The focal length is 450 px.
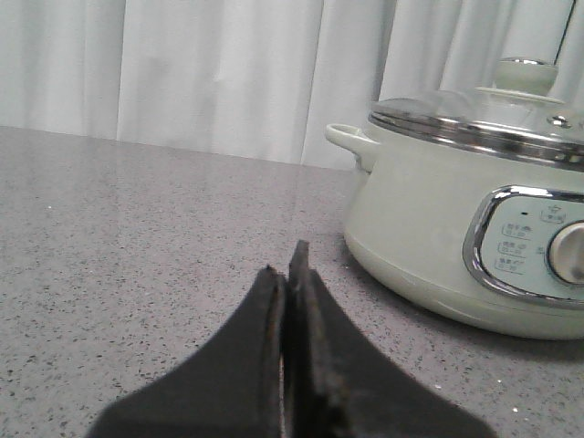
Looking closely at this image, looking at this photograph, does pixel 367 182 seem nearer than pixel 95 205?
Yes

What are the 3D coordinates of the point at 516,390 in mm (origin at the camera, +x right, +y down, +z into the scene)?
(134, 115, 270)

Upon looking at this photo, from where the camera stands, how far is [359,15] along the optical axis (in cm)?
71.8

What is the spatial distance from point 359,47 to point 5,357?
2.131 ft

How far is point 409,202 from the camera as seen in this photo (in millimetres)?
319

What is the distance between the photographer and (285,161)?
0.790 meters

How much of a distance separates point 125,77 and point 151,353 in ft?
1.884

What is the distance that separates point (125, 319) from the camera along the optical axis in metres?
0.284

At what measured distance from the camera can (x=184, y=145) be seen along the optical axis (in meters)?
0.771

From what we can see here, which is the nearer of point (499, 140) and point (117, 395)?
point (117, 395)

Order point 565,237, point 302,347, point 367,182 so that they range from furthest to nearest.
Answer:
point 367,182 > point 565,237 > point 302,347

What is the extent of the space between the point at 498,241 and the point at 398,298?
10.4 centimetres

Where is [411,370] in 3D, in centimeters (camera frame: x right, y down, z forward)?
(7.2, 10.5, 27.4)

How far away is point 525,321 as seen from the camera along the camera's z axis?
0.297 metres

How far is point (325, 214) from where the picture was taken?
1.769 ft

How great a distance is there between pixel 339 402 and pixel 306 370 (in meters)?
0.022

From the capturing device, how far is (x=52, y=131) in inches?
29.51

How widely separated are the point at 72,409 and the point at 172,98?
23.58 inches

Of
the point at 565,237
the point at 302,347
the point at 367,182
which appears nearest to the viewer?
the point at 302,347

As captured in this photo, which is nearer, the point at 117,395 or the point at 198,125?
the point at 117,395

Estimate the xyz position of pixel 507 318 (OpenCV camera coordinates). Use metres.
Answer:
(0.142, 0.080, 0.299)

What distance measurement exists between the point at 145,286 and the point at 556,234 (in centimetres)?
27.5

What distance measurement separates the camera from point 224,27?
71.6cm
